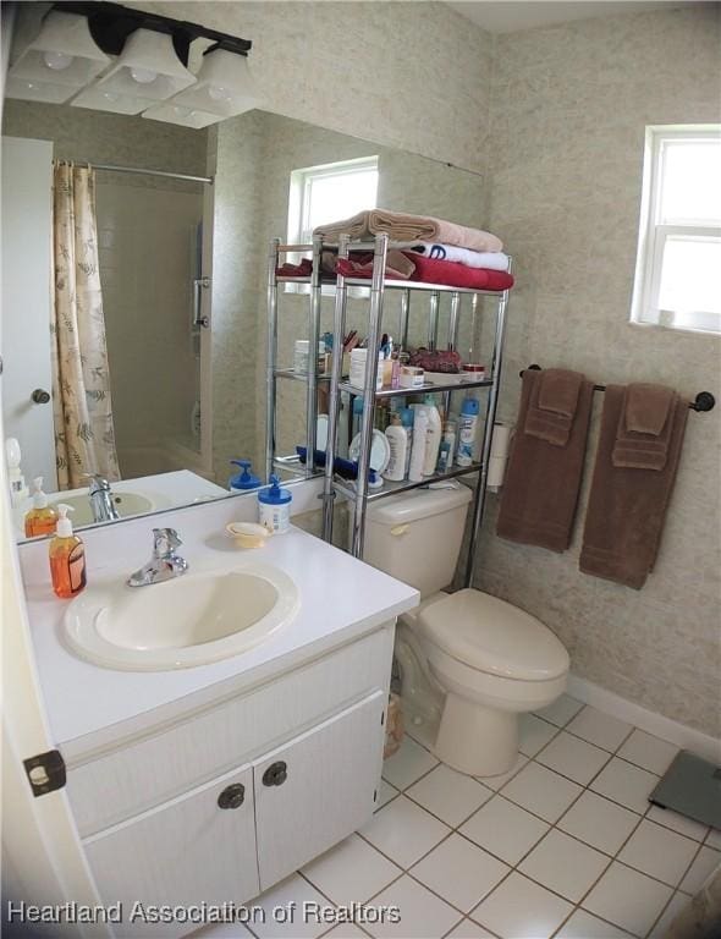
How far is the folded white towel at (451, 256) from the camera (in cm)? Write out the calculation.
Edge pixels: (404, 248), (509, 263)
Physical size ≈ 31.0 cm
Apparent size = √((509 − 404)² + (263 − 248)²) = 106 px
Focal length ≈ 650 px
Depth = focal length × physical size ÷ apparent size = 650 × 31.0 ÷ 106 = 190.1 cm
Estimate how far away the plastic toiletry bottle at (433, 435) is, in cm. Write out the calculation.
Edge pixels: (433, 396), (431, 475)
Physical size ≈ 25.7 cm
Apparent size = √((433 − 431)² + (475 − 396)²) = 79 px
Depth = focal length × physical size ÷ apparent size = 650 × 25.7 ÷ 79 = 211.5 cm
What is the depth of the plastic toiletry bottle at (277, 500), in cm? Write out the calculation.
Edge pixels: (276, 476), (271, 533)
Physical size ≈ 15.7 cm
Apparent size = √((276 − 271)² + (533 − 476)²) = 57 px
Depth = focal length × physical size ÷ apparent size = 650 × 15.7 ÷ 57 = 179.0 cm
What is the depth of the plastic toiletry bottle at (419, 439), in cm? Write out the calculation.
Edge pixels: (422, 404), (415, 483)
Physical size ≈ 25.1 cm
Apparent size = √((422 − 415)² + (483 − 404)²) = 79 px
Depth = focal length × physical size ÷ apparent size = 650 × 25.1 ÷ 79 = 206.5 cm
